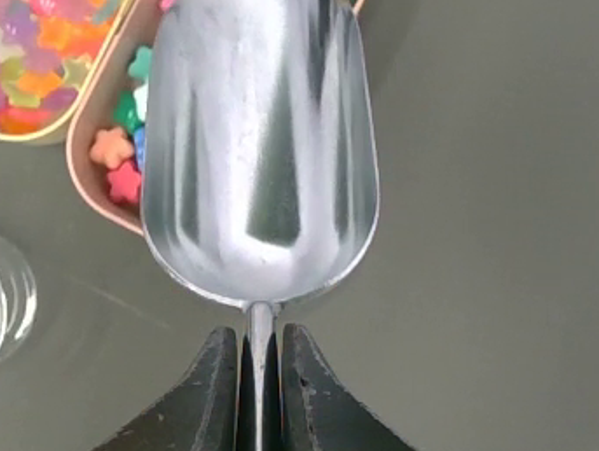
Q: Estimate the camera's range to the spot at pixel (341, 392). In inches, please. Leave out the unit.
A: 4.0
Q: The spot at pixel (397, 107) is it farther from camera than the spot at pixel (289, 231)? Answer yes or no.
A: Yes.
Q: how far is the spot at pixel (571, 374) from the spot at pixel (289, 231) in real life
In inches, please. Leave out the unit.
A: 11.4
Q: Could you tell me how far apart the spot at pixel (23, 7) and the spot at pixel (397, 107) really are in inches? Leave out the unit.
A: 8.2
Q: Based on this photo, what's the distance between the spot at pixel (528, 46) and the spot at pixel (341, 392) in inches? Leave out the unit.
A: 12.9
